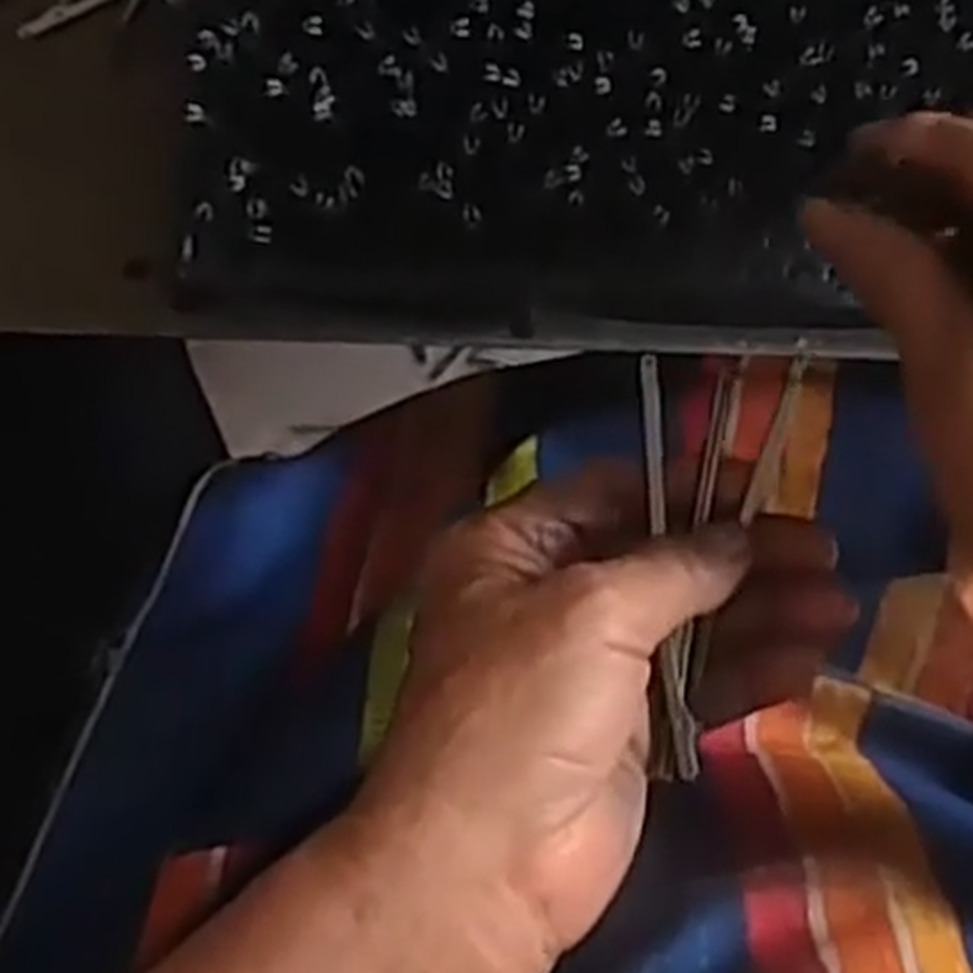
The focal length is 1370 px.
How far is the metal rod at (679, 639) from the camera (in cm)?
35.1
